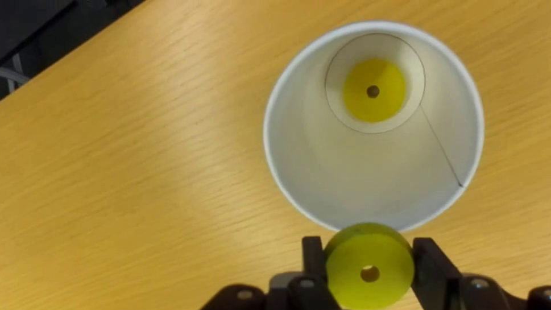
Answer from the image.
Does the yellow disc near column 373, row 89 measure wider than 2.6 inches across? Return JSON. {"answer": false}
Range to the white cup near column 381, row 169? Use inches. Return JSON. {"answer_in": 9}
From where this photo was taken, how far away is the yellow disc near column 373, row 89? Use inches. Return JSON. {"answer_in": 10}
